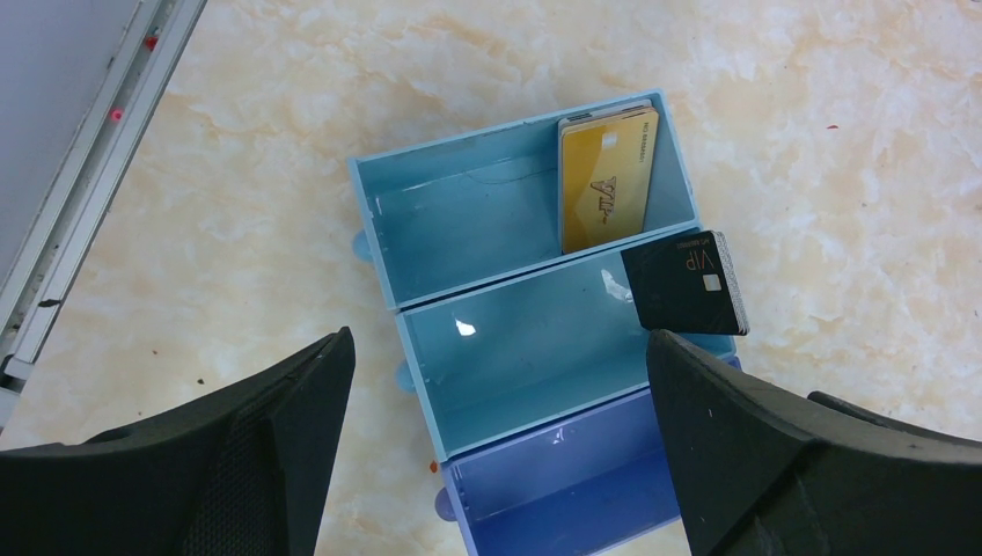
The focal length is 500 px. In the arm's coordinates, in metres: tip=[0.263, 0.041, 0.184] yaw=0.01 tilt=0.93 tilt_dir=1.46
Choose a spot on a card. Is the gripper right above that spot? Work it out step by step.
Card: at (605, 144)
Spot straight below the gripper: (454, 322)
Gap right in the picture ≈ 0.073 m
Gap up in the picture ≈ 0.096 m
Picture right, in the arm's axes = (cos(yaw), sin(yaw)) = (cos(0.01), sin(0.01)) = (1.000, 0.010)
Picture up, in the arm's axes = (-sin(yaw), cos(yaw)) = (-0.010, 1.000)
Move = gap right * picture right + gap up * picture up = 0.073 * (1.000, 0.010) + 0.096 * (-0.010, 1.000) = (0.072, 0.097) m
Target = tip + move = (0.263, 0.041) + (0.072, 0.097) = (0.335, 0.138) m
Length of the move = sqrt(0.072^2 + 0.097^2) = 0.121 m
Lined up (within 0.02 m)? 0.121 >= 0.02, so no
